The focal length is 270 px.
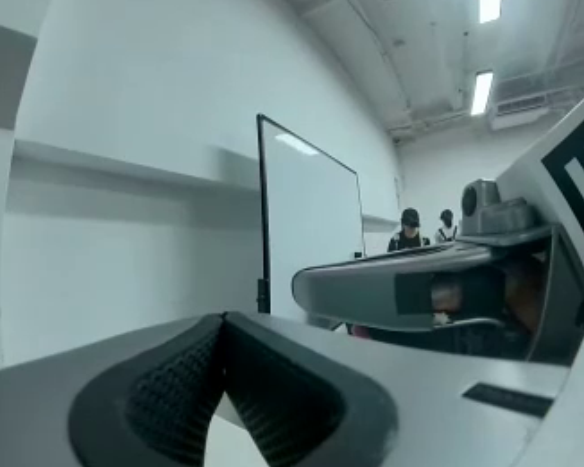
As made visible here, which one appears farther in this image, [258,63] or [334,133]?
[334,133]

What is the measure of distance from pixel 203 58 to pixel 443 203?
16.431ft

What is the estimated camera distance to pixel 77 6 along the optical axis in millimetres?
397

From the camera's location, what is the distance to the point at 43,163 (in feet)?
1.568

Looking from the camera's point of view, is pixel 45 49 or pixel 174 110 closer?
pixel 45 49

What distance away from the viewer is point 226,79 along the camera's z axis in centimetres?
94.5

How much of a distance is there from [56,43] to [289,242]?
0.930 metres

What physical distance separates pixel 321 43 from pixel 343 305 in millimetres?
2723

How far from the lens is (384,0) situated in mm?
1779

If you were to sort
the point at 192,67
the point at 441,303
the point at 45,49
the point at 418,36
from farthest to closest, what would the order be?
the point at 418,36, the point at 192,67, the point at 45,49, the point at 441,303

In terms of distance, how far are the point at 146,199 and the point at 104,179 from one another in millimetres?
154

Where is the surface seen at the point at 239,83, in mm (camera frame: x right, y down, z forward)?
(-199, -636, 1017)

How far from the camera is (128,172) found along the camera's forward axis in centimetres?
66.1

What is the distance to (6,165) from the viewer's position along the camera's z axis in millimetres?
304

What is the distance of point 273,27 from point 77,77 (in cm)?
134.9

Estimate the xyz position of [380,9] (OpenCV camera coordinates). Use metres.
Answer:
(0.881, -1.840, 1.889)

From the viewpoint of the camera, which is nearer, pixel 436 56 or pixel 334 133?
pixel 334 133

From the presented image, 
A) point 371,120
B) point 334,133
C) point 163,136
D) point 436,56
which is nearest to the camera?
point 163,136

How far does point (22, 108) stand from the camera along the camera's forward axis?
32.7 centimetres

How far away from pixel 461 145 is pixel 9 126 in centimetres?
573.9

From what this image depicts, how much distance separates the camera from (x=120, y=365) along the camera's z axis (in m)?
0.066

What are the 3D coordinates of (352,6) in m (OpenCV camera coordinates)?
(0.587, -1.743, 1.742)

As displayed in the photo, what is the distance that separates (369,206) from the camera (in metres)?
2.806
